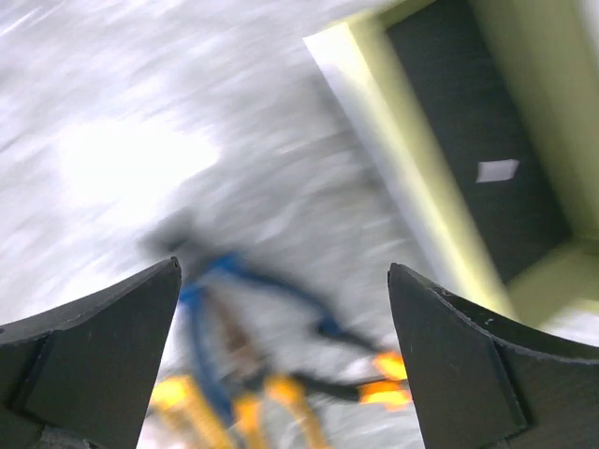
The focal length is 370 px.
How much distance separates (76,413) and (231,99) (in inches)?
8.32

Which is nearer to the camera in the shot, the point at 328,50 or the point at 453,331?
the point at 453,331

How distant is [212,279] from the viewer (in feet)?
0.851

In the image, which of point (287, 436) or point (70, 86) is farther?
point (287, 436)

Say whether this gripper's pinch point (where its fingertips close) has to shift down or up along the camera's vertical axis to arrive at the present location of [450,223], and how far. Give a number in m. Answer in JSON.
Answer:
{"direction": "up", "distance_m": 0.020}

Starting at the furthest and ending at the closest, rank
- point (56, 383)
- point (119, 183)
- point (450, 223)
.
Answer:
point (119, 183), point (450, 223), point (56, 383)

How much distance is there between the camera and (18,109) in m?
0.220

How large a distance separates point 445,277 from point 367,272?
7.2 cm

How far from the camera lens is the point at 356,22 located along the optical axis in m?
0.192

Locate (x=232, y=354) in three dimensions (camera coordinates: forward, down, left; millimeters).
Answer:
(263, 91, 47)

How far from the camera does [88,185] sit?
23.3 cm

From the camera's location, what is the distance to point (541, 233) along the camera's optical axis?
0.994ft

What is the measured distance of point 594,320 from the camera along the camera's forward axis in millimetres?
353

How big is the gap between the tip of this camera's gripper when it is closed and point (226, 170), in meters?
0.126

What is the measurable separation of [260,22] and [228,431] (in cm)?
29.0

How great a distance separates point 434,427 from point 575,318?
0.337m

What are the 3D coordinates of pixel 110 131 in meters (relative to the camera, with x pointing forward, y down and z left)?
(0.233, -0.061, 0.120)

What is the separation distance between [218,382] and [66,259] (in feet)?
0.436

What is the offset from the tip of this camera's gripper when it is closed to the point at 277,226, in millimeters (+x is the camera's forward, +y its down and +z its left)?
(117, -18, 9)

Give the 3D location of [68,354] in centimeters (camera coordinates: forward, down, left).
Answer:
(7.8, 2.7, 4.9)

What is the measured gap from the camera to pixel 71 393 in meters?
0.079

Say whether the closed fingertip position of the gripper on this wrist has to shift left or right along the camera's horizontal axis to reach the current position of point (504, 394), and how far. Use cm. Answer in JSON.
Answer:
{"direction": "right", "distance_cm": 4.3}

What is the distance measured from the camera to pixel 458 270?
22.5 centimetres

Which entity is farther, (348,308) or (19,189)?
(348,308)

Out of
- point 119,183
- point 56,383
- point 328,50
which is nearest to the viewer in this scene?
point 56,383

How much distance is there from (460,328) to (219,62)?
8.94 inches

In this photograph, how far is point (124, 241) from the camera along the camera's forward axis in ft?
0.795
